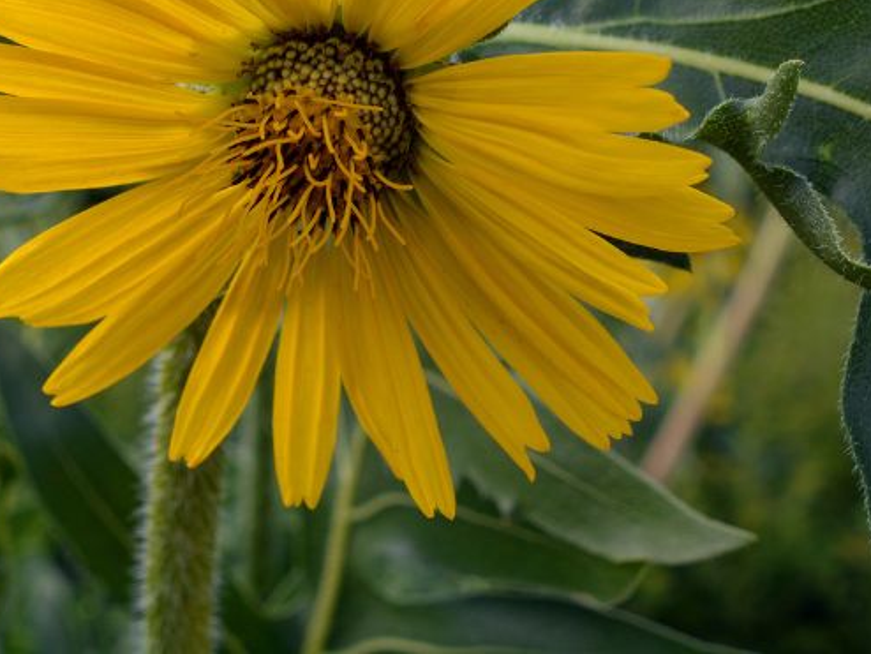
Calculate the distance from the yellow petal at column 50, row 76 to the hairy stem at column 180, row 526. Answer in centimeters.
5.7 cm
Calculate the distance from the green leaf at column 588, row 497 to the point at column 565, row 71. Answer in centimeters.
8.7 cm
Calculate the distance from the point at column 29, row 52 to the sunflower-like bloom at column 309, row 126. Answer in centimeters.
3.7 cm
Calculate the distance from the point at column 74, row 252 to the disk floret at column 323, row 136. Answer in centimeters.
3.5 cm
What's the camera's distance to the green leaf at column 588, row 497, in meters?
0.274 m
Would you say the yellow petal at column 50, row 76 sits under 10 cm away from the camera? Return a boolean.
false
